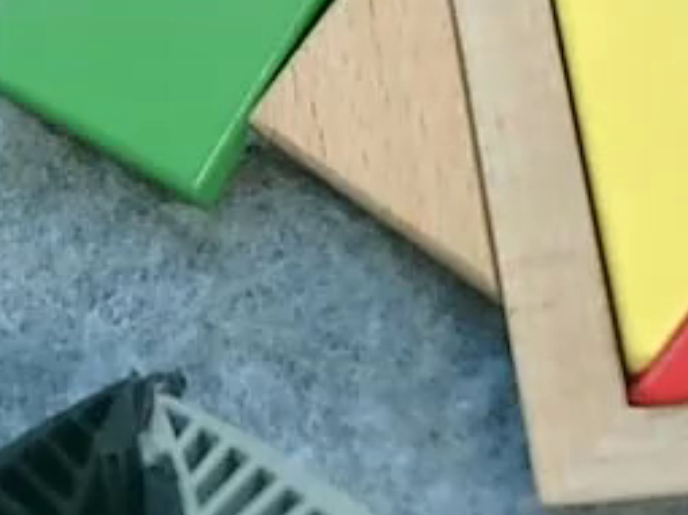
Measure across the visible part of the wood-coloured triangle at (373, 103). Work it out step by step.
True size ≈ 2.4 cm
Opposite edges: (252, 124), (462, 88)
Size in the image = √((462 − 252)² + (124 − 88)²) = 213 px
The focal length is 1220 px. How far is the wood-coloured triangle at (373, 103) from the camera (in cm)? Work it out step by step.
Distance from the camera = focal length × true size ÷ size in the image = 1220 × 2.4 ÷ 213 = 13.7 cm
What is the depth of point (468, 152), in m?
0.134
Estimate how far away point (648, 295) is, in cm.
12.5
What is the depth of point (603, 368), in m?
0.126
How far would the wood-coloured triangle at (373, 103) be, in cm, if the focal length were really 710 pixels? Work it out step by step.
Distance from the camera = focal length × true size ÷ size in the image = 710 × 2.4 ÷ 213 = 8.0 cm
